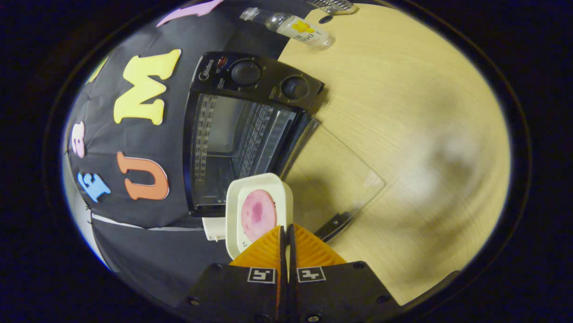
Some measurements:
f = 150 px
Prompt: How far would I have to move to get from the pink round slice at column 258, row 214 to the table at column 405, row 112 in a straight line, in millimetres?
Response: Estimated: 227 millimetres.

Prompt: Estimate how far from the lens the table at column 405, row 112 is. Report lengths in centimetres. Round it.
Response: The camera is 12 centimetres from the table at column 405, row 112.

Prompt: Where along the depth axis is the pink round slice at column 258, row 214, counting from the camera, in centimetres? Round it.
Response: It's roughly 18 centimetres from the lens.

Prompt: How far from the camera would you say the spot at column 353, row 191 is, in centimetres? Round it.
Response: About 18 centimetres from the camera.

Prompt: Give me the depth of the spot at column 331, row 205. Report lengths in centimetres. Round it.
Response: 21 centimetres from the camera.

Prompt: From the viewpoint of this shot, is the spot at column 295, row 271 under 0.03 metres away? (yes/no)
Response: no

